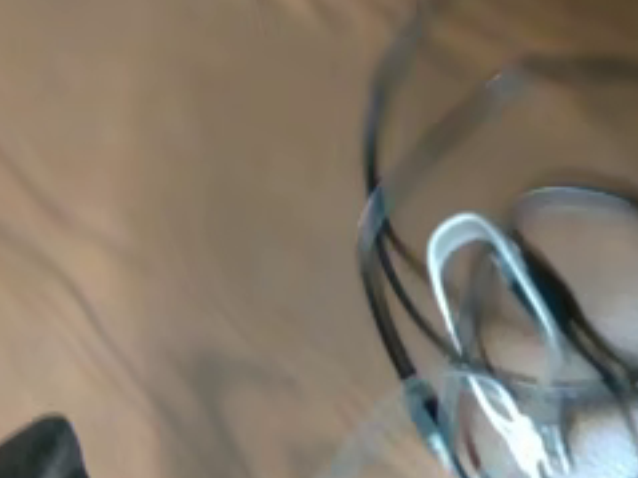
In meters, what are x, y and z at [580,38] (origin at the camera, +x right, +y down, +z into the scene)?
(0.105, -0.080, 0.334)

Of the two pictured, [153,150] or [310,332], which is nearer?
[310,332]

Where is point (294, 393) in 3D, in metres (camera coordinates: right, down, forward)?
(-0.011, 0.080, 0.461)

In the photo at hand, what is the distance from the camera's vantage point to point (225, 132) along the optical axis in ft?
1.636

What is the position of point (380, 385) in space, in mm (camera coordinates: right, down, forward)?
(30, 69, 417)

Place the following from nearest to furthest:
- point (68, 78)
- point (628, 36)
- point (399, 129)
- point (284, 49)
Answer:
point (628, 36)
point (399, 129)
point (284, 49)
point (68, 78)

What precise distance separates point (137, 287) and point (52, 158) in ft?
0.468

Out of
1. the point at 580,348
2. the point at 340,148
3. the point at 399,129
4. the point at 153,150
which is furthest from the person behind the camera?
the point at 153,150

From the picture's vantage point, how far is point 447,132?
384 millimetres

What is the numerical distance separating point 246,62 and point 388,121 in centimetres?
11.2

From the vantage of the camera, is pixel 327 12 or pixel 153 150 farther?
pixel 153 150

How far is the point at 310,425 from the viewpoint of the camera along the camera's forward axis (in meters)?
0.453

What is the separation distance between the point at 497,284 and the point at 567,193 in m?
0.051

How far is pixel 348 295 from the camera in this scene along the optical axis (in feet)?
1.416

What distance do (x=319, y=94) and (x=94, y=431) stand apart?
0.980 ft

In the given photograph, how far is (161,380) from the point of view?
1.800ft

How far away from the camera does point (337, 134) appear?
43.4 cm

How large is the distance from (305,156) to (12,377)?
362 millimetres

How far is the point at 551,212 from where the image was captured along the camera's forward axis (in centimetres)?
34.6

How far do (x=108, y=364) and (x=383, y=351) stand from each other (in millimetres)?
247

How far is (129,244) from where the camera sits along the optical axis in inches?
22.51

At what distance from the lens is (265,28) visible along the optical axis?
0.472 m

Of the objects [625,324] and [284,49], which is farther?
[284,49]
